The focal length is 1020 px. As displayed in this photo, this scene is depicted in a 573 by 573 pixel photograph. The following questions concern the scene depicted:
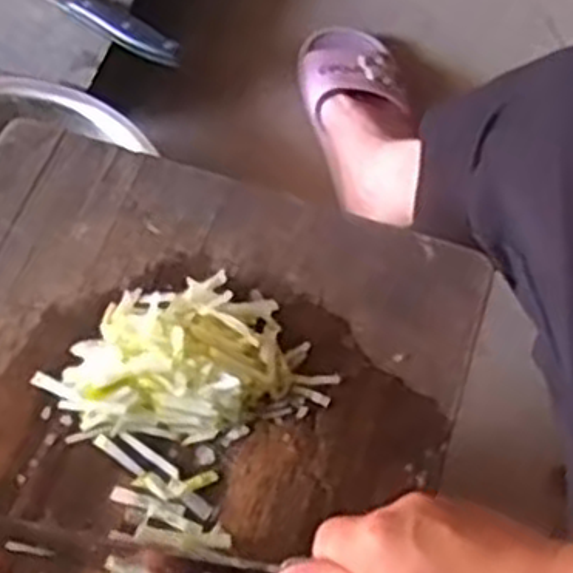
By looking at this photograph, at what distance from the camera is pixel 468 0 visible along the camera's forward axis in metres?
1.172

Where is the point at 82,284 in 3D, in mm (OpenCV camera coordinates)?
(-120, -1, 594)

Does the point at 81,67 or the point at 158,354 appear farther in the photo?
the point at 81,67

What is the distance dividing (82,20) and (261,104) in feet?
0.720

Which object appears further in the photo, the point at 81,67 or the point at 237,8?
the point at 237,8

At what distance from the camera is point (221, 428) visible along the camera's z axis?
54.8cm

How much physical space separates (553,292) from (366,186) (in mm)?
394

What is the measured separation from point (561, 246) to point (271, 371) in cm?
16.6

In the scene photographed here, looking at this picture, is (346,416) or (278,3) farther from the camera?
(278,3)

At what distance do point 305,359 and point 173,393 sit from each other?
0.255 feet

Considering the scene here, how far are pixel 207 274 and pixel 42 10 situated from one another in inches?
20.94

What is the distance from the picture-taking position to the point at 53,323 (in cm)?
58.1

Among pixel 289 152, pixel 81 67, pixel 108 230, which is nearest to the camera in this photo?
pixel 108 230

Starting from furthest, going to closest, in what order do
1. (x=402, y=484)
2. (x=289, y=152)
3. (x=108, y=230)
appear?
1. (x=289, y=152)
2. (x=108, y=230)
3. (x=402, y=484)

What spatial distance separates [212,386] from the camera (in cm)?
54.1

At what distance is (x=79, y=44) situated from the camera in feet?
3.232

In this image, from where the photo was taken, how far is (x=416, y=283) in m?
0.599

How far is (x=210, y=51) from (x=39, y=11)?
0.690 ft

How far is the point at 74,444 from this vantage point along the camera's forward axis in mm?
545

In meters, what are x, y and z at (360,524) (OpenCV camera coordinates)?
(0.030, 0.096, 0.415)

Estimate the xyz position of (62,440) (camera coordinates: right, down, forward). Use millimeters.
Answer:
(-121, 83, 546)

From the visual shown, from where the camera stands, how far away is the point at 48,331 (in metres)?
0.578

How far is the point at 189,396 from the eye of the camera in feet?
1.778
